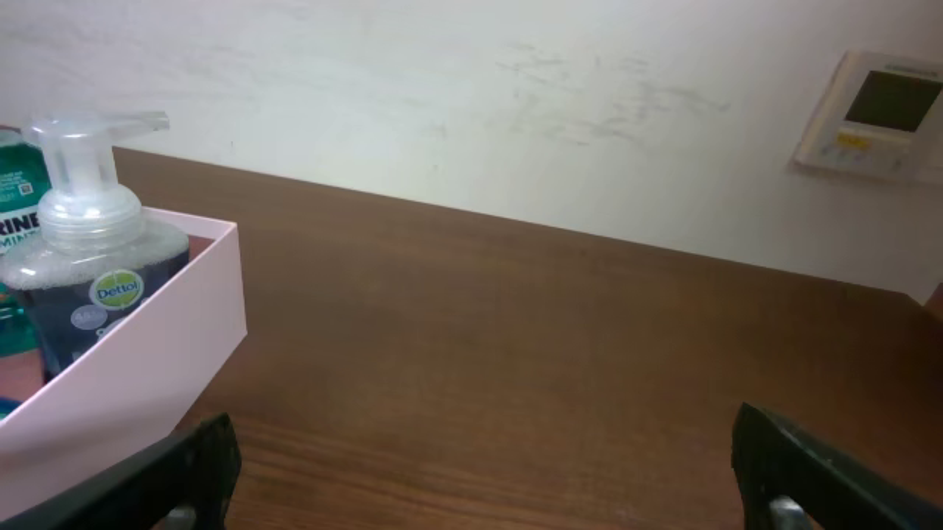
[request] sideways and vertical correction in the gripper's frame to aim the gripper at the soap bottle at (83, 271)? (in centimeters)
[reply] 19.2 cm to the left and 3.0 cm down.
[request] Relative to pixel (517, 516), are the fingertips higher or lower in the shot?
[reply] Higher.
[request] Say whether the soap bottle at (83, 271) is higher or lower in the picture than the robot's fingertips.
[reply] Higher.
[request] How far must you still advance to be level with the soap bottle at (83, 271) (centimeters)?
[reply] 13.9 cm.
